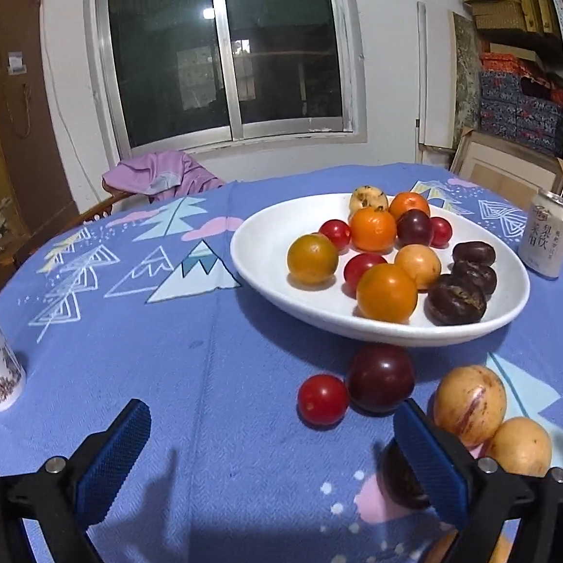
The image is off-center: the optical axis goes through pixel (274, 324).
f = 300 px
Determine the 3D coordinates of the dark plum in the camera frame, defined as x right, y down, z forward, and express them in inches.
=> [2.2, 1.2, 5.6]
